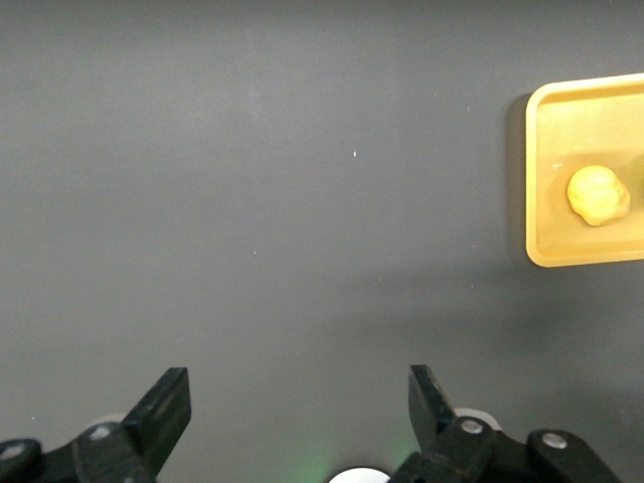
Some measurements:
Let me know the depth of the surface at (161, 167). [inches] 23.6 inches
Let me know the depth of the surface at (248, 128). [inches] 23.0 inches
Let me know the depth of the surface at (529, 24). [inches] 21.5 inches
